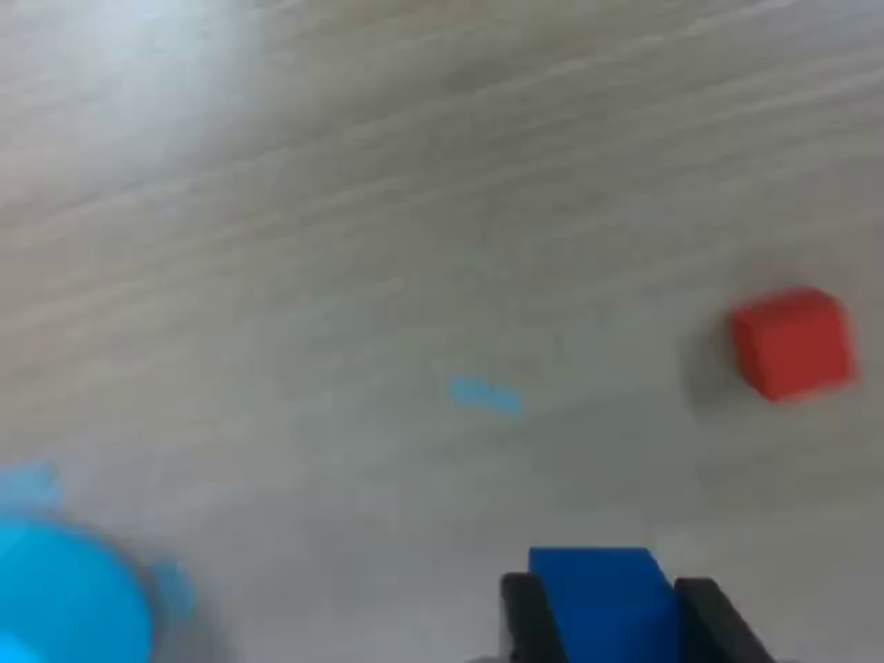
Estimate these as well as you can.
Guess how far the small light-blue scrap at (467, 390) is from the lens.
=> 270 mm.
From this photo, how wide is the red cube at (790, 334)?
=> 33 mm.
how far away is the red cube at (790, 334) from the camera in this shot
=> 239 mm.
